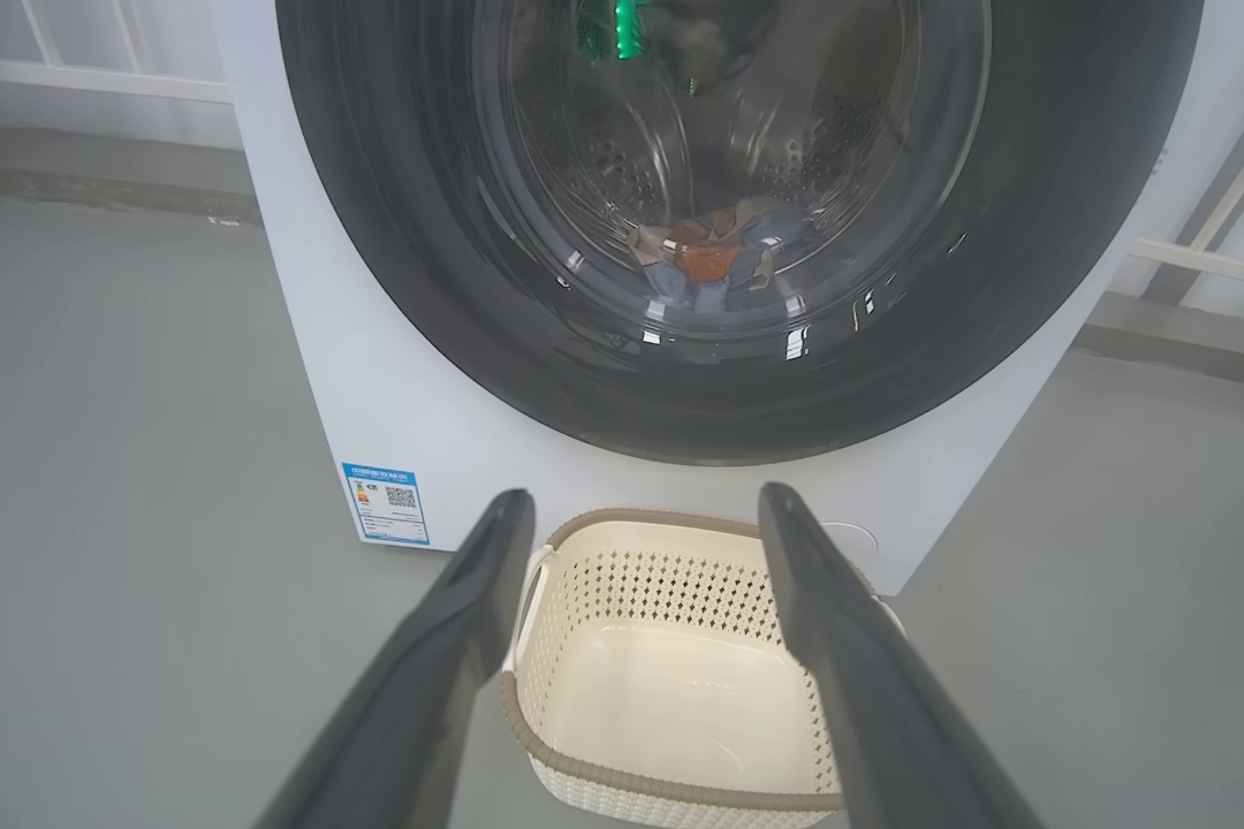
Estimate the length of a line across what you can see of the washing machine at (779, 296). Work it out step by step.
Real size ≈ 58.6 cm
Edge pixels: (285, 296), (1097, 296)
Size in pixels = 1097 − 285 = 812 px
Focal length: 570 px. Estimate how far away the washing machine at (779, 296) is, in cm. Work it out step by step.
Depth = focal length × real size / size in pixels = 570 × 58.6 / 812 = 41.1 cm
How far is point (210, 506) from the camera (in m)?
0.601
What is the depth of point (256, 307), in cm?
86.6
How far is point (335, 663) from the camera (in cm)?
49.1
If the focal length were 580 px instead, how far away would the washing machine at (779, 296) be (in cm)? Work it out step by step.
Depth = focal length × real size / size in pixels = 580 × 58.6 / 812 = 41.9 cm
